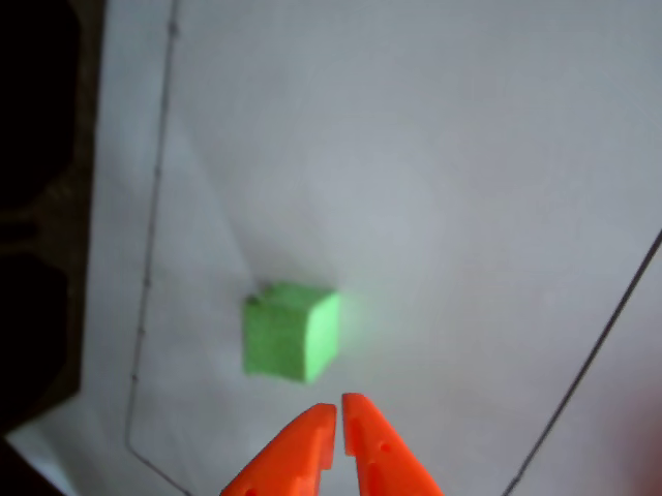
in the picture how much farther away the spot at (154, 237) is than the spot at (612, 219)
Answer in centimeters.
=> Close to 8.7 centimetres.
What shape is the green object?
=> Roughly a cube
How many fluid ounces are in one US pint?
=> 16 fluid ounces
Which lies at the greater depth: the spot at (72, 277) or the cube near (290, 333)?
=> The spot at (72, 277), I'd say.
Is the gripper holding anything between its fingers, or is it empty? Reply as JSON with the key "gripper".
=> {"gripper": "empty"}
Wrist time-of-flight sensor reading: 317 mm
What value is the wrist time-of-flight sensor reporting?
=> The wrist time-of-flight sensor is reporting 317 mm.
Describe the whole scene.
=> A small green block sits on a pale surface marked with thin dark lines. Two orange-red gripper fingers reach in from the bottom edge. Something very dark fills the left side, and there is a blurry reddish patch at the lower right.
